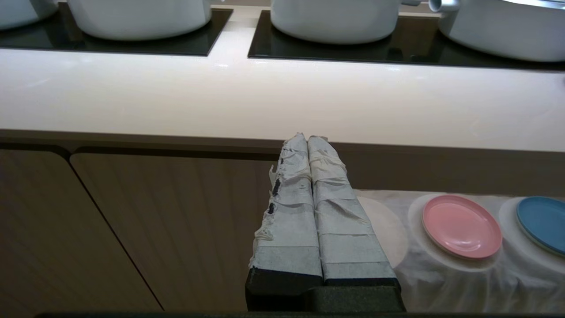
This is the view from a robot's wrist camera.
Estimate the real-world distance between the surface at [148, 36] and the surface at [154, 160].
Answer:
35.4 centimeters
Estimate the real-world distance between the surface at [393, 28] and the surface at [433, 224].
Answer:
51.9 centimeters
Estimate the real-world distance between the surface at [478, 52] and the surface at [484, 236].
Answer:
46.5 centimeters
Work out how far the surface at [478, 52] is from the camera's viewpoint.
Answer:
64.4 centimeters
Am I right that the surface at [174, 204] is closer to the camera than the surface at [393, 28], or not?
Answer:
Yes
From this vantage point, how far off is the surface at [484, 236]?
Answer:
74.8 centimeters
